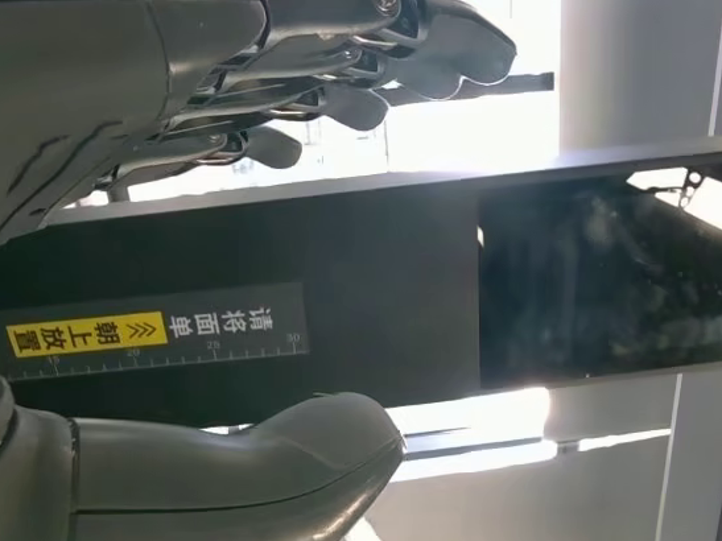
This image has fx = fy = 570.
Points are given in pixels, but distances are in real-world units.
distance from point <371, 381> to point <547, 449> is roughly 1344 millimetres
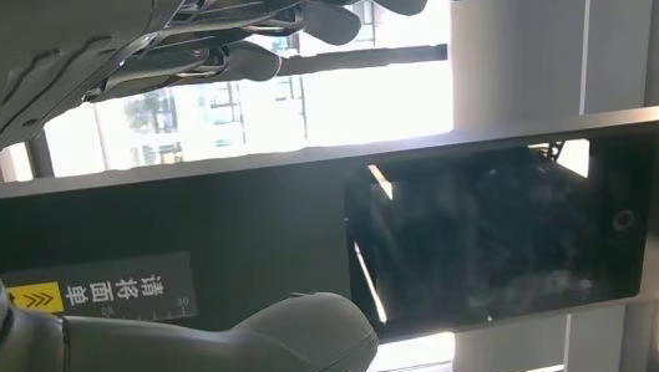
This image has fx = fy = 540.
distance from point <640, 137> to point <41, 214> is roughly 345 millimetres
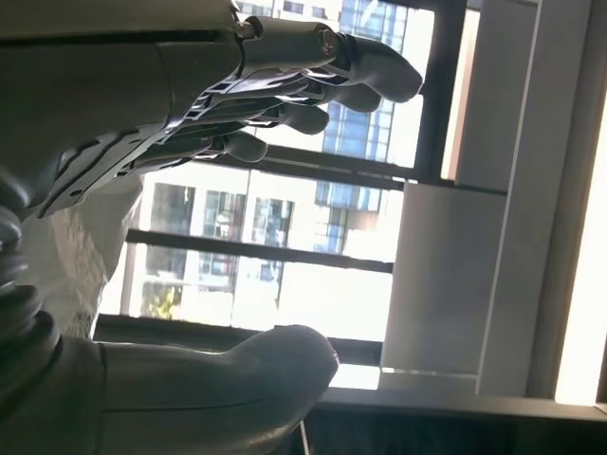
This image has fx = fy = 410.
distance from point <340, 412> to point <445, 421> is roughly 90 millimetres
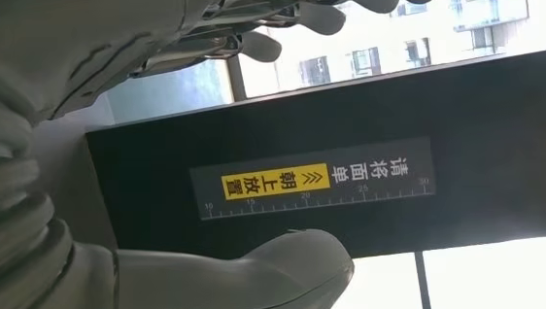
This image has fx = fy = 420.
distance from point <305, 192> to point <326, 181> is roughly 19 millimetres
